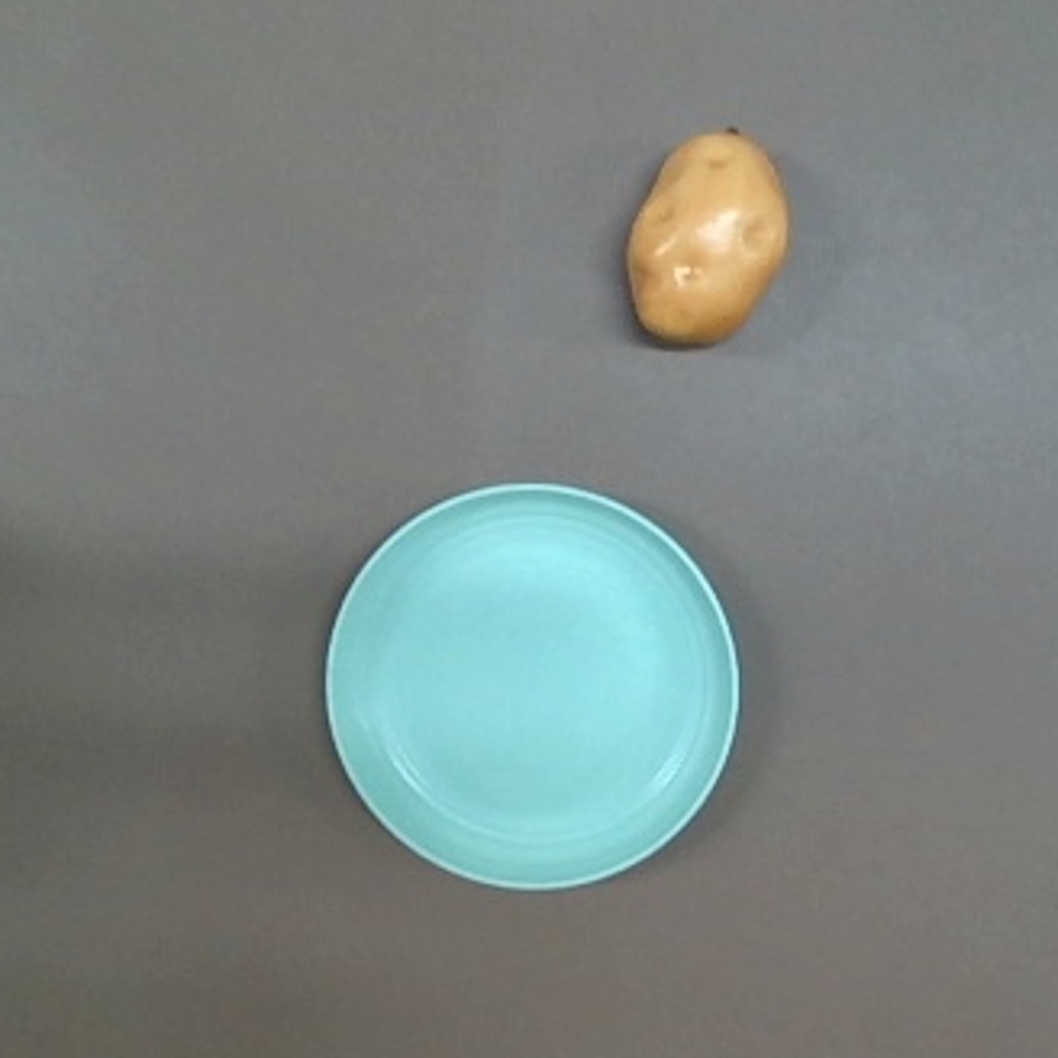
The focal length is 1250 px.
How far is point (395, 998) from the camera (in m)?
0.647
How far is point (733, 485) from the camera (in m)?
0.599
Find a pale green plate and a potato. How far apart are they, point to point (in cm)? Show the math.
Pale green plate: pixel (533, 688), depth ≈ 60.9 cm
Potato: pixel (708, 237), depth ≈ 52.7 cm
Difference in the image plane ≈ 21.0 cm
Depth difference = 60.9 − 52.7 = 8.2 cm
Distance = √(difference in the image plane² + depth difference²) = √(21.0² + 8.2²) = 22.5 cm
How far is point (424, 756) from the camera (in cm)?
61.5
